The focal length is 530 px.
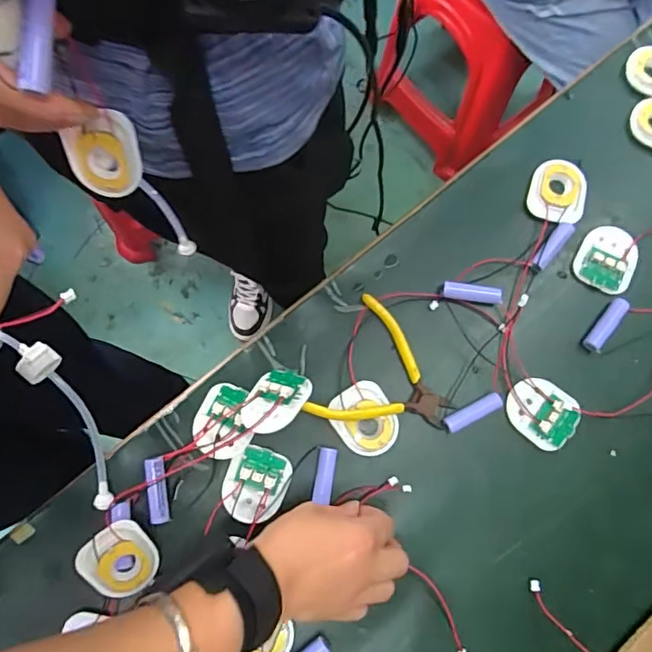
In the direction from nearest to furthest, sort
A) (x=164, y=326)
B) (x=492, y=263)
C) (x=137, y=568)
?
(x=137, y=568) → (x=492, y=263) → (x=164, y=326)

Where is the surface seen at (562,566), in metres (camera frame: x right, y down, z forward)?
(0.187, 0.190, 0.417)

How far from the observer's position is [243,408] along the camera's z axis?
42.0cm

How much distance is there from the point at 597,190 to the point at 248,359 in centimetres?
35.6

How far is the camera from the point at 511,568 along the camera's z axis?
0.42 metres

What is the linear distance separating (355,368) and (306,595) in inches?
7.11

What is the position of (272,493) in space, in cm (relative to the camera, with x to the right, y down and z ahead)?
(-4.3, 13.5, 42.4)

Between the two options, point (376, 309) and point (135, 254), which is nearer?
point (376, 309)

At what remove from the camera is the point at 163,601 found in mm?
289

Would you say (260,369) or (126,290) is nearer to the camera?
(260,369)

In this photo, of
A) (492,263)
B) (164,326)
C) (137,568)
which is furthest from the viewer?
(164,326)

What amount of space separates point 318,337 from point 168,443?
151 mm

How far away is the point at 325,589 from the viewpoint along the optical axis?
33.5cm

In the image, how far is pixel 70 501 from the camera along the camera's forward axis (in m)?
0.43

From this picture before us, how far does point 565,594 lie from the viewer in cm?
41.2

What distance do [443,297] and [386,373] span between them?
3.33 inches

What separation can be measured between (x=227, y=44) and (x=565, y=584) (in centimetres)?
46.0

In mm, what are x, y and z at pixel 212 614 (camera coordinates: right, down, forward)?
(-63, 159, 290)

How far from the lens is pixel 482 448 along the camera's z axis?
17.46 inches

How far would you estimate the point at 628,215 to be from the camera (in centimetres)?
49.0

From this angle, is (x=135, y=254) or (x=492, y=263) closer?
(x=492, y=263)

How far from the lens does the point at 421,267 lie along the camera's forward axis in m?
0.47

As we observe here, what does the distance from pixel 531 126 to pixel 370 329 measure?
24.3 centimetres
